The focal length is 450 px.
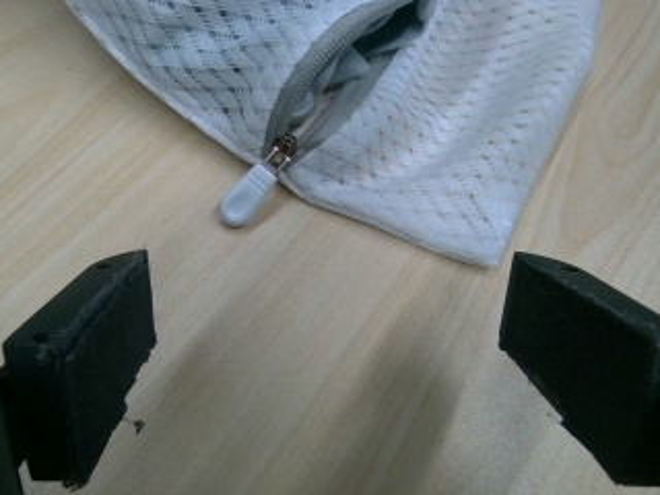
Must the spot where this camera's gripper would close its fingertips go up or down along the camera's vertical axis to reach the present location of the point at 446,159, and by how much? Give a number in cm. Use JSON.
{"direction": "up", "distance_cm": 3.6}

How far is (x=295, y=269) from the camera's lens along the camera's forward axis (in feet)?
0.42

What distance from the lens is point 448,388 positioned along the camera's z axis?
0.12 m

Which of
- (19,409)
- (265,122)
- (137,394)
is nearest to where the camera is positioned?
(19,409)

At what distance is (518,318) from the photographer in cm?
9.3

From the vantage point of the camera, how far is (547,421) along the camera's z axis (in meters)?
0.12

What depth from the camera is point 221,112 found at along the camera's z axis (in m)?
0.13

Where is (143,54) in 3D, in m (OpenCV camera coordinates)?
(-0.058, -0.060, 0.133)

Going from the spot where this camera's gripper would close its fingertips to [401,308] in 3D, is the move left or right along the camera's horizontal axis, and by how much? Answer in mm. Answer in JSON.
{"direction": "right", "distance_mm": 20}

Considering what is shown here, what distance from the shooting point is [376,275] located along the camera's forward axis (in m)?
0.13

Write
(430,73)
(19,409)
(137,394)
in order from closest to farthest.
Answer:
1. (19,409)
2. (137,394)
3. (430,73)

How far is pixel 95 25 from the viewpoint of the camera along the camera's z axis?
5.32 inches

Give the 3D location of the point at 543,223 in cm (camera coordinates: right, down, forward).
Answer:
(6.5, -0.7, 14.4)

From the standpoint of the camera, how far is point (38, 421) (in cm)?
5.8

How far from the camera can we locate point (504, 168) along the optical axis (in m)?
0.15

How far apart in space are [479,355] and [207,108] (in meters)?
0.11

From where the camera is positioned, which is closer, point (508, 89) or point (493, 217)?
point (493, 217)

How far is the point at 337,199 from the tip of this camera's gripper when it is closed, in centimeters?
3.2

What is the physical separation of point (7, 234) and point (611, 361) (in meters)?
0.15

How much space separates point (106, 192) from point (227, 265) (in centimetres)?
4.5

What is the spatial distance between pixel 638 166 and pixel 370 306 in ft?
0.35

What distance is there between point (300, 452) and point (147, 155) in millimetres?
99

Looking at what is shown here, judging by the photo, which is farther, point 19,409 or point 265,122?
point 265,122

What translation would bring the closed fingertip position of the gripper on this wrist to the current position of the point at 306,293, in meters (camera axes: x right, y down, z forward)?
(-0.006, 0.005, 0.011)

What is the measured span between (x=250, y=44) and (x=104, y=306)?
0.293 feet

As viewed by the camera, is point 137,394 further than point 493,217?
No

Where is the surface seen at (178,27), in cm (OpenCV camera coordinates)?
(-4.5, -6.5, 12.8)
